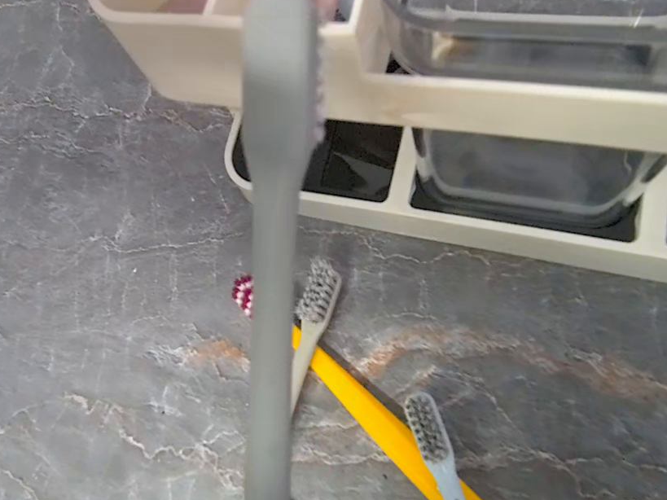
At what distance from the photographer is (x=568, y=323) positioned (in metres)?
0.199

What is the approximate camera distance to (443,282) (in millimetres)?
210

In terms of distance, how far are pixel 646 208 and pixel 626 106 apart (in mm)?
86

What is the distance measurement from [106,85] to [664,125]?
239 millimetres

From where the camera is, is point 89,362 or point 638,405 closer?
point 638,405

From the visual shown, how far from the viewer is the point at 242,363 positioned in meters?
0.213

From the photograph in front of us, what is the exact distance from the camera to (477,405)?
19.6 cm

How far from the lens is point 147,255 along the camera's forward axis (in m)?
0.235

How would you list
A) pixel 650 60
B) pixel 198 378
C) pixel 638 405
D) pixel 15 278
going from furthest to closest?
pixel 15 278, pixel 198 378, pixel 638 405, pixel 650 60

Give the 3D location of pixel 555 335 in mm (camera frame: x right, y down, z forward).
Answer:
(73, 27, 199)

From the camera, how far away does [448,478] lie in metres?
0.176

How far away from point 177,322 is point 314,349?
0.200ft

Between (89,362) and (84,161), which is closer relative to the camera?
(89,362)

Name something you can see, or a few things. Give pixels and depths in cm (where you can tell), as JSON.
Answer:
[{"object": "toothbrush holder", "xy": [527, 112], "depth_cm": 12.1}, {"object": "grey toothbrush", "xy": [269, 260]}]

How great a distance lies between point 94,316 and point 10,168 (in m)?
0.097

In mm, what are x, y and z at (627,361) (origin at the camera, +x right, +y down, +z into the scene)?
(93, 34, 193)

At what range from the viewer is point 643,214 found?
0.618 ft

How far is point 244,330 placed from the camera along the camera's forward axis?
217mm
